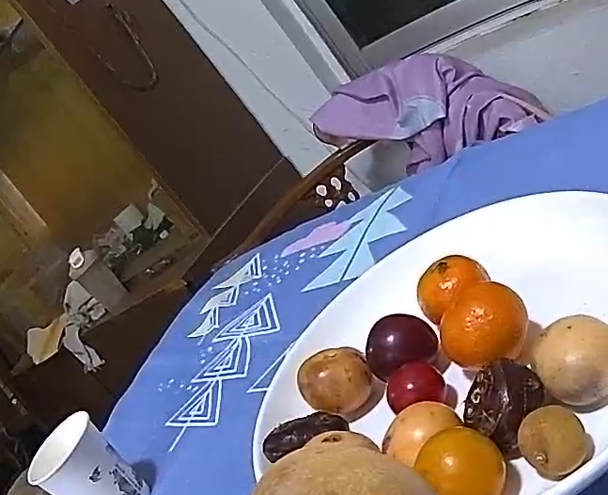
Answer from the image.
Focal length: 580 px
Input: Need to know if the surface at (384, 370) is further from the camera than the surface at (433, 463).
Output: yes
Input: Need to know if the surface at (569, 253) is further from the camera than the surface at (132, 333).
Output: no
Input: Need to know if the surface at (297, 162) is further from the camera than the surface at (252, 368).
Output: yes
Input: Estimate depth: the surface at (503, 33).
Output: 124.2 cm
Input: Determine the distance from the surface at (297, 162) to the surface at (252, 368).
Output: 119.1 cm
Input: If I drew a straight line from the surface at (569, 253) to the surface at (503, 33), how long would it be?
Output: 109.4 cm
